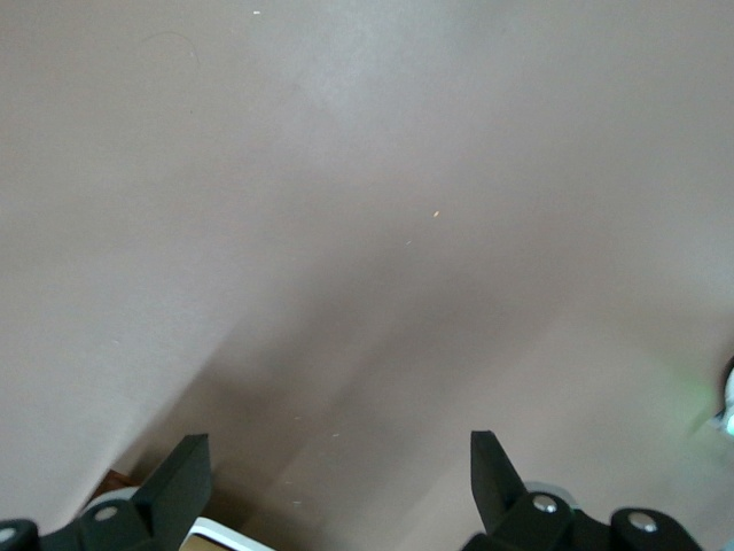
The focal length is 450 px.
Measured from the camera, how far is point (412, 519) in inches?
25.01

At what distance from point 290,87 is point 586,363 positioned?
19.42 inches

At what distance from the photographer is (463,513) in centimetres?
64.0

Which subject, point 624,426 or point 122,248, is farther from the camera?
point 624,426

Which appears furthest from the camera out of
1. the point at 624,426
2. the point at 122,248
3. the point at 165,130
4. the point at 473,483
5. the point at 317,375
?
the point at 624,426

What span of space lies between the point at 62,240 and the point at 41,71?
0.170m

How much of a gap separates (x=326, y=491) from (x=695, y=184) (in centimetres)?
60.8

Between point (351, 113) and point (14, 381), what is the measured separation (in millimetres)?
505

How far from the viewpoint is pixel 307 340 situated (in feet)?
1.773

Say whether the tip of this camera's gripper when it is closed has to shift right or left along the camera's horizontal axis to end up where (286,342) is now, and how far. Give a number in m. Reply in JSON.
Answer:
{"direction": "left", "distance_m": 0.091}

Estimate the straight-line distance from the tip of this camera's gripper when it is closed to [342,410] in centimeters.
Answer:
42.5

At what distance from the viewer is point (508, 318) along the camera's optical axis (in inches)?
21.69

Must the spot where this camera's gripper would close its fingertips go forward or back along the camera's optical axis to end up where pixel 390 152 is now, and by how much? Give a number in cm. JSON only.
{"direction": "forward", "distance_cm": 31.7}

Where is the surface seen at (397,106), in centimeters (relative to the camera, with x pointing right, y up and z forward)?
(2.9, 18.1, 46.7)

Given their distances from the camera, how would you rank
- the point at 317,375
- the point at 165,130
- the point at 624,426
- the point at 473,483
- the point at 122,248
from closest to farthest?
the point at 473,483 < the point at 165,130 < the point at 122,248 < the point at 317,375 < the point at 624,426

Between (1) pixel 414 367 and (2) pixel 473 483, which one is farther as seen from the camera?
(1) pixel 414 367

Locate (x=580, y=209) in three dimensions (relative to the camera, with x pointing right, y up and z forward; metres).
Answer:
(0.246, 0.079, 0.515)

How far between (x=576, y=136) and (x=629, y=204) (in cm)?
10.8

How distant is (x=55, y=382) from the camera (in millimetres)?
529

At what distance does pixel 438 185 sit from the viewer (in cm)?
49.6

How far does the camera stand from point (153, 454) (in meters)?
0.570

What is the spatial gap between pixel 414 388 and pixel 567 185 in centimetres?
30.7

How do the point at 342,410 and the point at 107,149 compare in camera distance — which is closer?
the point at 107,149

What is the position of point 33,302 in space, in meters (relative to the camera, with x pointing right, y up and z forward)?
(-0.382, -0.029, 0.499)

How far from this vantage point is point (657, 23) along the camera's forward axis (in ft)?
1.510

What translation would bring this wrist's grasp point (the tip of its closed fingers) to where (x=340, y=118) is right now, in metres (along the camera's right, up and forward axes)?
(-0.021, 0.227, 0.303)

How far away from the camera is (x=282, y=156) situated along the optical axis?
0.474 metres
